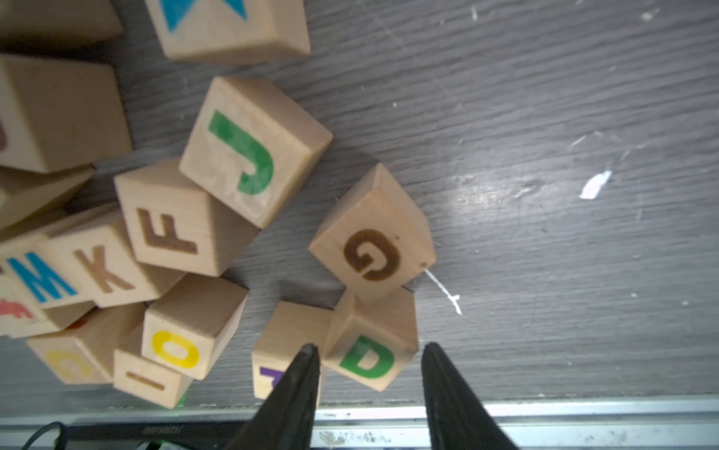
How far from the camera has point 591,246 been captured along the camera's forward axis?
0.099m

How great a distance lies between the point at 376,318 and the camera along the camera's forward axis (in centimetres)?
9.1

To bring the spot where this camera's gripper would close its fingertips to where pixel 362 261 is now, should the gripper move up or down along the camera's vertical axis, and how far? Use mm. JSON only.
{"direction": "up", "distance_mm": 38}

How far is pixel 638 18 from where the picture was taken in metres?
0.071

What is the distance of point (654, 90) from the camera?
7.7 cm

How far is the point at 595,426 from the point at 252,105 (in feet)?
0.723

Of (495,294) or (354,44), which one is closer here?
(354,44)

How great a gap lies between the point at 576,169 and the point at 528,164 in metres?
0.017

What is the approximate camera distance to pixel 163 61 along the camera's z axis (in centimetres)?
8.7

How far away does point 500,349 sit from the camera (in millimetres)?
125

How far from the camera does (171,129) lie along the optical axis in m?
0.096

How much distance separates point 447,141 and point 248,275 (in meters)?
0.104

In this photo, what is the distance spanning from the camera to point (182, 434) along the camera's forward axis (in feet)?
0.595

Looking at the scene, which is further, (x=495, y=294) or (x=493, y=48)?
(x=495, y=294)

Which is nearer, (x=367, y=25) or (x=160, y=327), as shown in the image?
(x=367, y=25)

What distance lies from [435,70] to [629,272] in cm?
11.0

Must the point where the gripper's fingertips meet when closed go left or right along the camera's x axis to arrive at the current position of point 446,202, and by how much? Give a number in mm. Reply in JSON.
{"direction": "right", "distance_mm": 32}

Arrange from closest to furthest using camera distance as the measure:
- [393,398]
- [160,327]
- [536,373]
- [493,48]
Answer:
[493,48]
[160,327]
[536,373]
[393,398]

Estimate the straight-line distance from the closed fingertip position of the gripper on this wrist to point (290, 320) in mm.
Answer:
40

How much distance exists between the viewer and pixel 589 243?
0.325 feet

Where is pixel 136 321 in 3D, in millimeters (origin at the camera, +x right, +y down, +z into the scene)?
(-120, 51, 132)

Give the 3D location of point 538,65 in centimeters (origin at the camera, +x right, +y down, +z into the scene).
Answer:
(5.4, -4.4, 7.8)

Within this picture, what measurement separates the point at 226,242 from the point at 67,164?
55 mm

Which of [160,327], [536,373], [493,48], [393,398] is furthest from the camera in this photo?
[393,398]

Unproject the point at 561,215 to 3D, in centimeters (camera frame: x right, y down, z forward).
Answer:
(7.5, -0.1, 9.5)

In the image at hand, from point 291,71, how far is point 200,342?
0.103 meters

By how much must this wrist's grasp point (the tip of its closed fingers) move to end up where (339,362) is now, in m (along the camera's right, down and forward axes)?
(-0.009, 0.001, 0.000)
